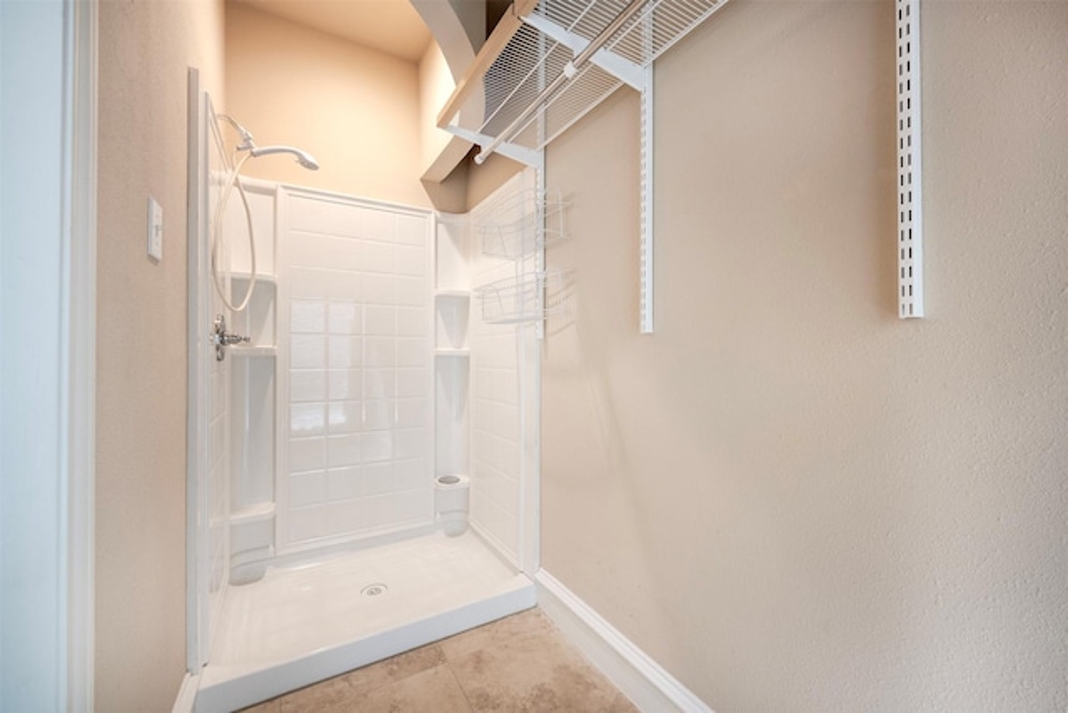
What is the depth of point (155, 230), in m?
0.97
